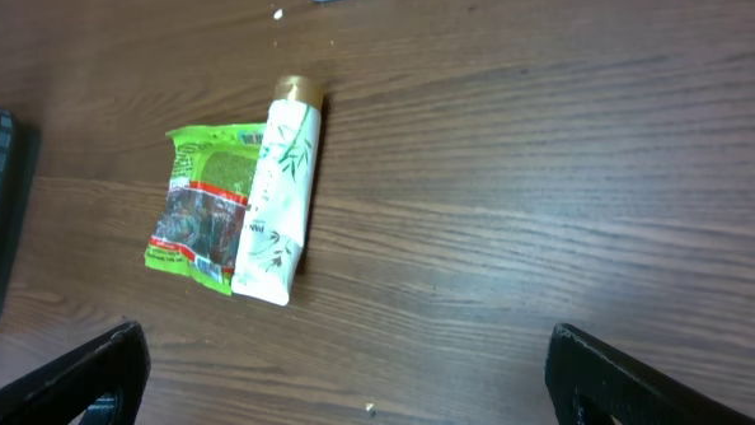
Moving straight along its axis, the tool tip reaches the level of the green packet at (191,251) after 29.3 cm.
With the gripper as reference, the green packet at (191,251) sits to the left.
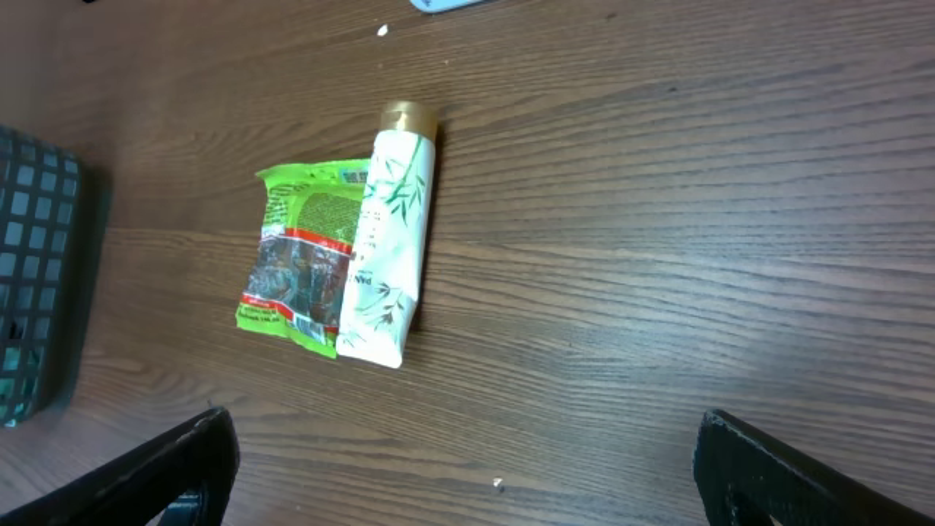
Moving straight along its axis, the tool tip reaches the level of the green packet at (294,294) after 29.4 cm.
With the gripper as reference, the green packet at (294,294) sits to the left.
